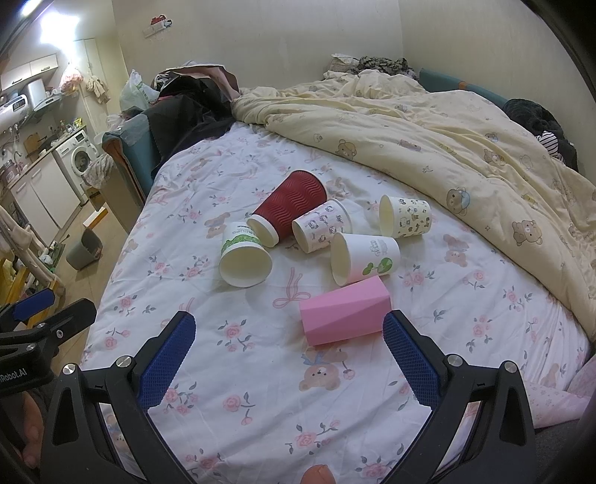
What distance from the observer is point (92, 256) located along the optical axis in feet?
3.59

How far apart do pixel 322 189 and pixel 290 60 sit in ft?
4.71

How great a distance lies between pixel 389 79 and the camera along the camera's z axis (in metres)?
0.91

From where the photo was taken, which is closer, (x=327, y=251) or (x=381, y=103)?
(x=327, y=251)

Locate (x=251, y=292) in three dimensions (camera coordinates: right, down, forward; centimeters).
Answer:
(-5.3, 6.3, 31.8)

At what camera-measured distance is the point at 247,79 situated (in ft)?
4.02

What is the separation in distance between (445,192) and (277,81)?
4.674 ft

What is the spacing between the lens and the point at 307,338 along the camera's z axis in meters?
0.23

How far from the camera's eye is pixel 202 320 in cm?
28.9

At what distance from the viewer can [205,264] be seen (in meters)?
0.36

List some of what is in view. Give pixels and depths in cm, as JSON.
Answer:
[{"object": "flowered bedsheet", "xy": [209, 186], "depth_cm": 50.6}, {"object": "red ribbed cup", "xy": [289, 212], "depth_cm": 35.3}, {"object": "green-banded white cup", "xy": [244, 255], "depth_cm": 29.3}, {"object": "cream bear-print duvet", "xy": [447, 134], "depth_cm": 48.1}, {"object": "pink faceted cup", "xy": [345, 315], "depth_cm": 22.4}, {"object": "green globe", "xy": [363, 259], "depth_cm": 26.8}]

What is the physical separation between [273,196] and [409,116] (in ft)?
2.08

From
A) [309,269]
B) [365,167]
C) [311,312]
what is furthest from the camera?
[365,167]

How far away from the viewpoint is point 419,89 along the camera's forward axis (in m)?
0.87

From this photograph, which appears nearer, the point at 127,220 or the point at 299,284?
the point at 299,284

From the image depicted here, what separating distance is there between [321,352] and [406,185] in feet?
1.24

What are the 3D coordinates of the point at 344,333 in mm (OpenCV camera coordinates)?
(58, 91, 227)

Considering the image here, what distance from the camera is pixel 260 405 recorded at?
20.4cm
